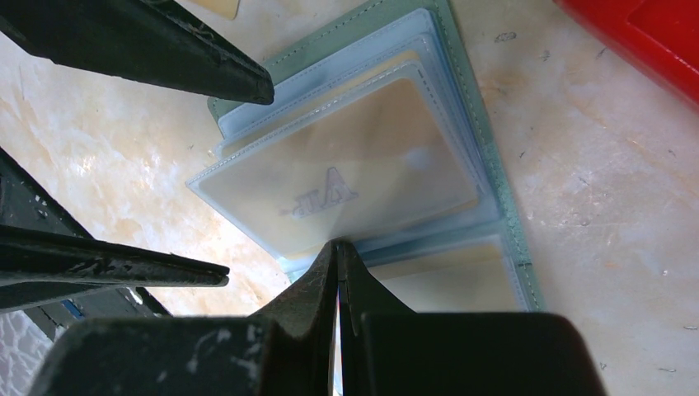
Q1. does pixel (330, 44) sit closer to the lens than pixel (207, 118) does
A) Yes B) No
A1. A

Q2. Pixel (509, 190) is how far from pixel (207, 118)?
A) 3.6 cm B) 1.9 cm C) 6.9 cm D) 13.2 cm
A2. D

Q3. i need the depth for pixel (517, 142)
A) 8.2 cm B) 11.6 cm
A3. B

